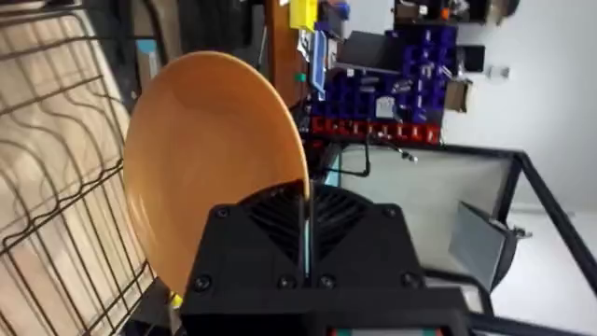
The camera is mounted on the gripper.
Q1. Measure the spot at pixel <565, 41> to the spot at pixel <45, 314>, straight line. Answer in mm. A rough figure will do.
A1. 4327

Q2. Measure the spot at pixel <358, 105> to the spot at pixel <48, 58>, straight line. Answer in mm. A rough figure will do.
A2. 3908

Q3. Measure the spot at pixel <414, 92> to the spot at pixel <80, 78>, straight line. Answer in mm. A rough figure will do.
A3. 3708

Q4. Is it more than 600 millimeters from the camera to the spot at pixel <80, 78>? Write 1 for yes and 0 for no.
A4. 0

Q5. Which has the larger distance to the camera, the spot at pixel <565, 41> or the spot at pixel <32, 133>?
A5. spot at pixel <565, 41>

